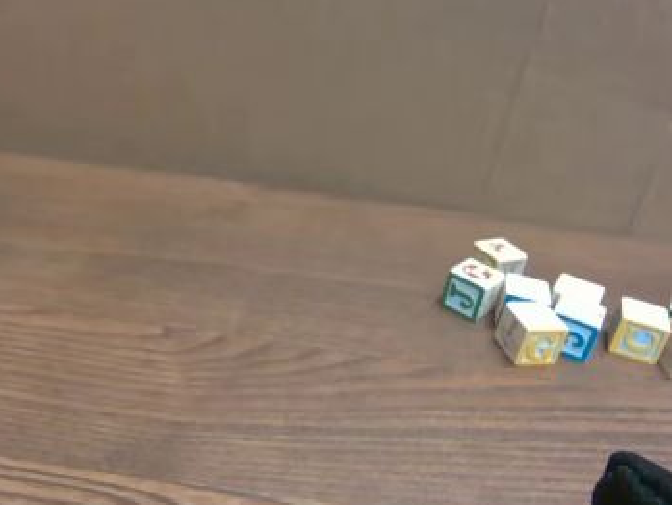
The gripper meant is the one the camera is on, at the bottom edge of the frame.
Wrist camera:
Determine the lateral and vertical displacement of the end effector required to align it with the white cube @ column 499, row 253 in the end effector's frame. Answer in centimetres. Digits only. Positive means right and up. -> [+18.3, -12.9]
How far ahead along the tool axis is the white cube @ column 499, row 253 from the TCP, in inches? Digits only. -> 14.3
